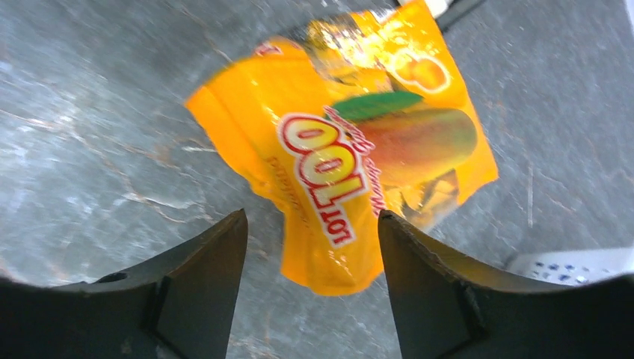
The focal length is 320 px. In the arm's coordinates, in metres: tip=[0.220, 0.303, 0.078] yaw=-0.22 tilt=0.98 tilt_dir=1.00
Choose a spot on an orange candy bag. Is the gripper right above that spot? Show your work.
Orange candy bag: at (336, 116)
Going straight down, the gripper lands at: (310, 216)
Gap right in the image ≈ 0.014 m
Gap up in the image ≈ 0.047 m
Image right, in the arm's axes = (cos(yaw), sin(yaw)) = (cos(-0.22), sin(-0.22)) = (0.976, -0.218)
Image up, in the arm's axes = (-sin(yaw), cos(yaw)) = (0.218, 0.976)
Move = gap right · image right + gap up · image up = 0.014 · (0.976, -0.218) + 0.047 · (0.218, 0.976) = (0.024, 0.043) m
New position = tip + move = (0.220, 0.303) + (0.024, 0.043) = (0.244, 0.346) m
Distance to move = √(0.024² + 0.043²) = 0.049 m
Lined up (within 0.02 m)? 0.049 ≥ 0.02, so no
